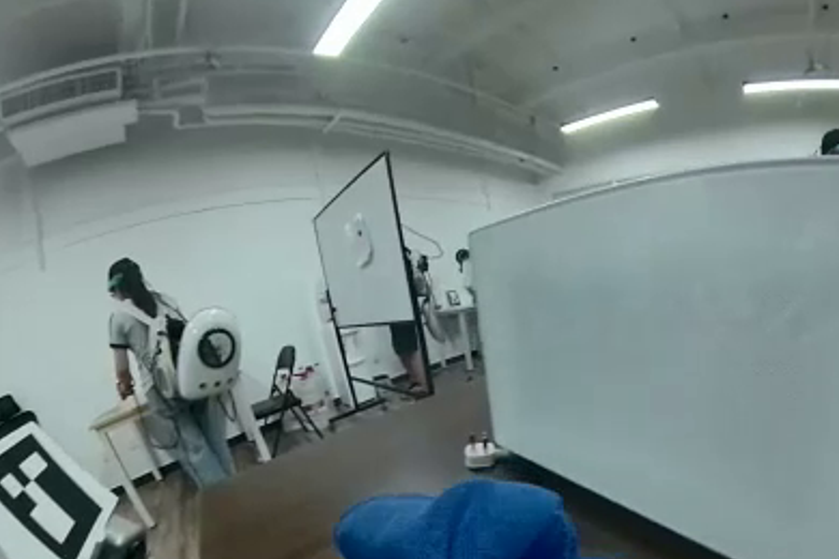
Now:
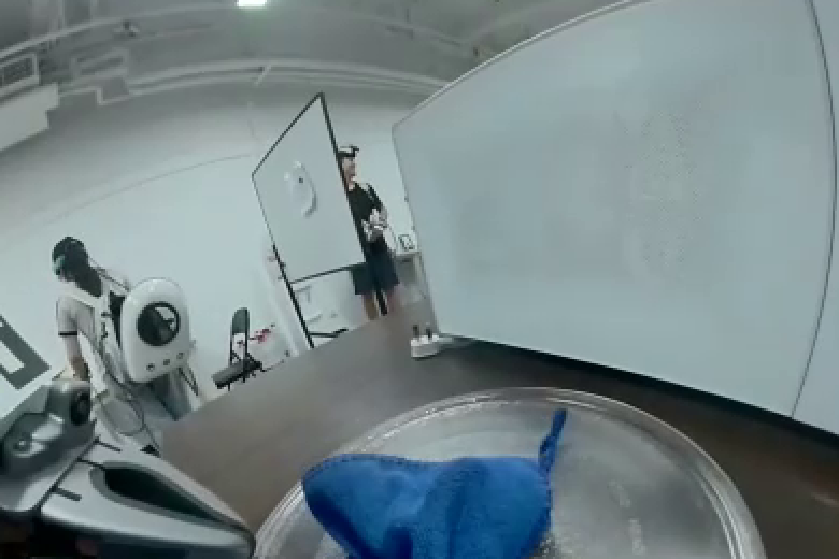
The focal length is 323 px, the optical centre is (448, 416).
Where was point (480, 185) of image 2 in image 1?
[561, 319]
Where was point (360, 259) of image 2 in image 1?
[408, 317]
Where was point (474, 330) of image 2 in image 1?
[533, 454]
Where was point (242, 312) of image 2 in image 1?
[289, 349]
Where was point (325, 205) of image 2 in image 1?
[381, 260]
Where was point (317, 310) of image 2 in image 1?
[360, 355]
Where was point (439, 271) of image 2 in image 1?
[502, 386]
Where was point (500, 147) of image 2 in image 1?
[588, 286]
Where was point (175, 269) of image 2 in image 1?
[230, 298]
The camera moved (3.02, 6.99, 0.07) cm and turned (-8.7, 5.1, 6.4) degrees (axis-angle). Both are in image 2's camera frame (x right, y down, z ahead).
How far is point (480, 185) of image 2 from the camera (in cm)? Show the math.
Same point in image 1: (561, 319)
Lens distortion: too large to triangulate
Estimated depth ~ 23.8 cm
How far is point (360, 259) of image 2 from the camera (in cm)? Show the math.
Same point in image 1: (408, 317)
Lens distortion: too large to triangulate
Estimated depth ~ 154.8 cm
